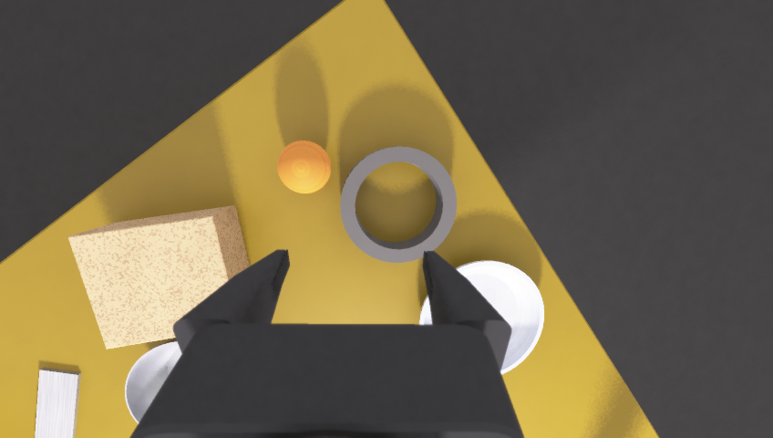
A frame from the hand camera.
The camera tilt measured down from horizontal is 77°.
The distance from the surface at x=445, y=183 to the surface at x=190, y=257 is 0.209 meters.
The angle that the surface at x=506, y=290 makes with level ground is 2°.
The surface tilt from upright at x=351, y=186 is 90°.
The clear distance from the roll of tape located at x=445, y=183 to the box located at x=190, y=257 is 0.091 meters.
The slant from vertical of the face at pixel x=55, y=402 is 90°.
